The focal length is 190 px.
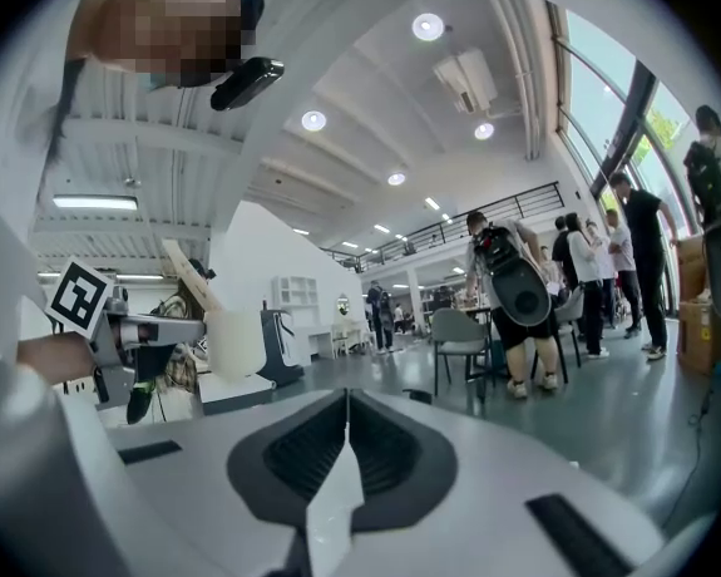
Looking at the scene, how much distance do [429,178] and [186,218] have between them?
291.99 inches

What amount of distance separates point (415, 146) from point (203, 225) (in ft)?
21.536

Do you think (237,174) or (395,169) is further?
(395,169)

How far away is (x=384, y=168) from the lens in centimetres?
662.6

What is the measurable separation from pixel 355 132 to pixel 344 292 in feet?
16.292

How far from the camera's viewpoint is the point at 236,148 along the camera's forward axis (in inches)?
53.96

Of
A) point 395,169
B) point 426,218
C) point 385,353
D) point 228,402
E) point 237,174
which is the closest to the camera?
point 228,402

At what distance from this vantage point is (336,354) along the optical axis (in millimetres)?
4104

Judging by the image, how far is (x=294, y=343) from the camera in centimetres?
255.0

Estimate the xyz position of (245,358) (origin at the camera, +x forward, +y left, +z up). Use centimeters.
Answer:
(22.5, 15.8, -9.5)

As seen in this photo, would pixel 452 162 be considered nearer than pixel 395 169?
Yes

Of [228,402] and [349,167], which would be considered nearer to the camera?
[228,402]

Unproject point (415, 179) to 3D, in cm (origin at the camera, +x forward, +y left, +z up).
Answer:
(671.1, -214.8, 419.7)

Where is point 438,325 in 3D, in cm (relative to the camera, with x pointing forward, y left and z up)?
(151.6, -65.3, -30.6)

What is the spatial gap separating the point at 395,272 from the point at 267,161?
5.807 m

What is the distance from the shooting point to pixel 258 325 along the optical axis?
257mm

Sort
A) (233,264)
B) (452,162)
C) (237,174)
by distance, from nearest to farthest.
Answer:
(237,174)
(233,264)
(452,162)

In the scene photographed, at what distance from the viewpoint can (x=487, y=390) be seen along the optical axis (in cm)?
141.7

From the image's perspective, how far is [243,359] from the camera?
22.3 cm

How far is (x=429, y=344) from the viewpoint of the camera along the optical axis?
4.234 meters

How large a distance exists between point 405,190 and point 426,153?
5.269 feet

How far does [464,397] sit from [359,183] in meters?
7.865

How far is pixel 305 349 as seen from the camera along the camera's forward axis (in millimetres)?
3403
